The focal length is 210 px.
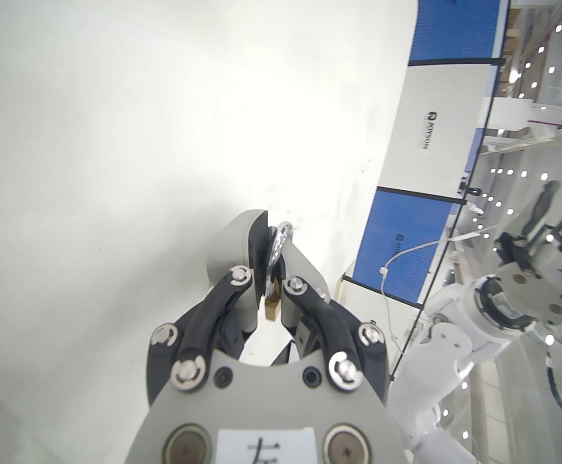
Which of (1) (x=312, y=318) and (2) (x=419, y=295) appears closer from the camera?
(1) (x=312, y=318)

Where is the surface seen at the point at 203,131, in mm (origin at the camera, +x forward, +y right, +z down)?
(103, -34, -50)

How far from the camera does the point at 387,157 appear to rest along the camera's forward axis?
273.0cm

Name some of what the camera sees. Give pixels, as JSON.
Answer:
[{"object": "thin white cable", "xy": [416, 247]}]

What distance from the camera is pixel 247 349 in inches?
8.74

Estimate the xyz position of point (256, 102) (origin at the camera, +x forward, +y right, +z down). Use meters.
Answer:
(0.124, -0.010, -0.078)

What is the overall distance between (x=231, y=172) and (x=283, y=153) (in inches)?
2.17

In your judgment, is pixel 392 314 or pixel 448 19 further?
pixel 392 314

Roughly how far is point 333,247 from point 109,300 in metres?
0.331

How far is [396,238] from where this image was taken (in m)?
2.889

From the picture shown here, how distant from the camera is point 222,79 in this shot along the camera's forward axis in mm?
102

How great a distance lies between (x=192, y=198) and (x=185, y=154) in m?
0.022

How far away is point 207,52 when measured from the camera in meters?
0.091

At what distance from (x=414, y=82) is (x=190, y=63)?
10.764 ft

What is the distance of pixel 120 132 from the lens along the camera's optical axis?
0.075 meters

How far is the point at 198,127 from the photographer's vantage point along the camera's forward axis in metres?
0.100

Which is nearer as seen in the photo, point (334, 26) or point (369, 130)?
point (334, 26)

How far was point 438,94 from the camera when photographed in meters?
2.213
